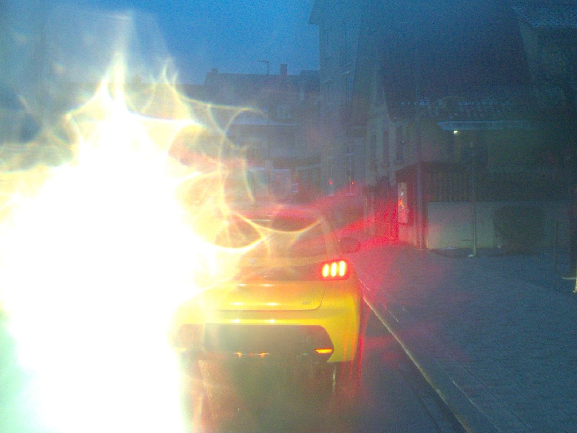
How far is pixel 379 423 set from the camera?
8.10 m

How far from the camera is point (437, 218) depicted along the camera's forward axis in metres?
30.8

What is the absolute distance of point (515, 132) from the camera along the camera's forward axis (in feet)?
139

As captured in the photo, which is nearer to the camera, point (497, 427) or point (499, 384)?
point (497, 427)

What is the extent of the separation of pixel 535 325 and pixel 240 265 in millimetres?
5436

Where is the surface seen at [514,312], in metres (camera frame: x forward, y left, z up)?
(14.70, -2.68, -1.13)

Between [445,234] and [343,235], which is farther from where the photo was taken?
[445,234]

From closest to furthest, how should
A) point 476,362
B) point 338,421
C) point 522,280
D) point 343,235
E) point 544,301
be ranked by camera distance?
1. point 338,421
2. point 343,235
3. point 476,362
4. point 544,301
5. point 522,280

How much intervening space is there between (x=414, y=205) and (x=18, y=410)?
2322cm

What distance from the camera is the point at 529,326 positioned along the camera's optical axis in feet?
43.0

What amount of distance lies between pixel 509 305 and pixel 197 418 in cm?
789

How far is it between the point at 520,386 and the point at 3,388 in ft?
13.0

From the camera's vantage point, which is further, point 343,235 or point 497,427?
point 343,235

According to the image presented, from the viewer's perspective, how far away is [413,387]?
9.41 m

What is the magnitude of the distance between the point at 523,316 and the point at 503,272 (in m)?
5.49

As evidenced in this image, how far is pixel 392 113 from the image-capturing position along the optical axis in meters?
46.7

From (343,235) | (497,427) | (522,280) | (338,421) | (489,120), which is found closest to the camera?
(497,427)

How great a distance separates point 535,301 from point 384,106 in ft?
106

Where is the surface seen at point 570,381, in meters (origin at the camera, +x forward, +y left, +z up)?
(9.59, -2.18, -1.27)

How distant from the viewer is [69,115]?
121 feet

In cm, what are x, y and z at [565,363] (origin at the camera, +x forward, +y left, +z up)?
(1049, -234, -124)

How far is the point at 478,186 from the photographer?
30.9 m

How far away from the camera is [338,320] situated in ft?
29.0
